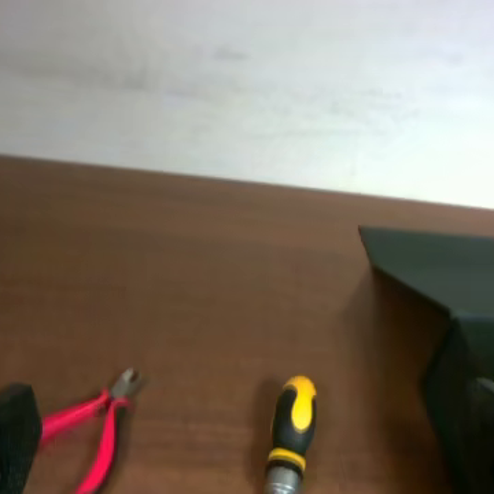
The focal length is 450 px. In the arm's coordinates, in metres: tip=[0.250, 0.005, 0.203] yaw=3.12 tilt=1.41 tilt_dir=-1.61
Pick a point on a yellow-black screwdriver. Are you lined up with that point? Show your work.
Yellow-black screwdriver: pixel (290, 428)
Spot straight below the gripper: below the picture
Gap right in the picture ≈ 0.048 m
Gap up in the picture ≈ 0.114 m
Picture right, in the arm's axes = (cos(yaw), sin(yaw)) = (cos(3.12), sin(3.12)) = (-1.000, 0.022)
Picture up, in the arm's axes = (-sin(yaw), cos(yaw)) = (-0.022, -1.000)
Move = gap right × picture right + gap up × picture up = 0.048 × (-1.000, 0.022) + 0.114 × (-0.022, -1.000) = (-0.051, -0.113) m
Target = tip + move = (0.250, 0.005) + (-0.051, -0.113) = (0.199, -0.108) m
Length of the move = √((-0.051)² + (-0.113)²) = 0.124 m
Lined up (within 0.02 m)? 0.124 ≥ 0.02, so no
